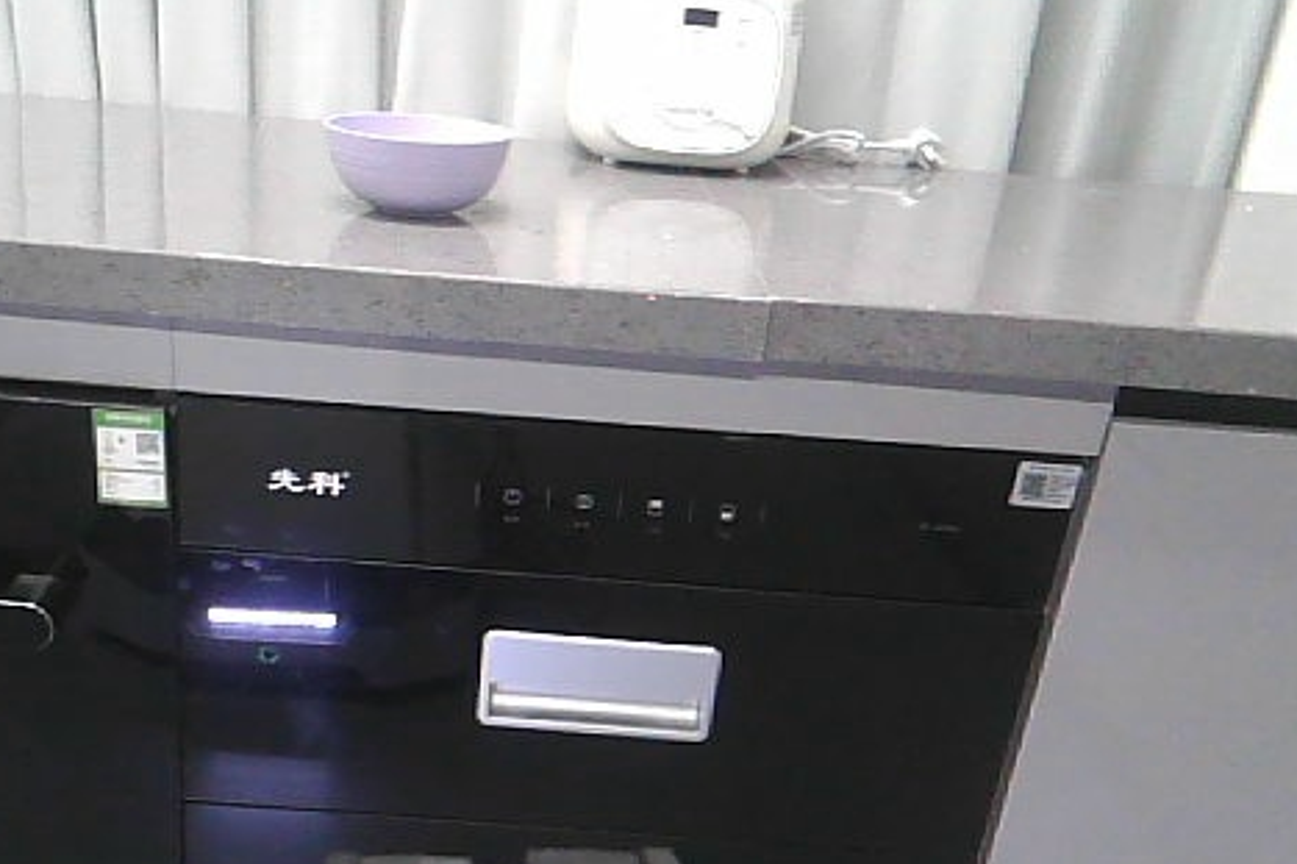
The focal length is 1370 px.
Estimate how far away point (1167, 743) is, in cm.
96.9
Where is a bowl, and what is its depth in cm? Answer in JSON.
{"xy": [406, 162], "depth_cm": 93.1}
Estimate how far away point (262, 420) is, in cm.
88.1
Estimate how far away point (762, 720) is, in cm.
96.8
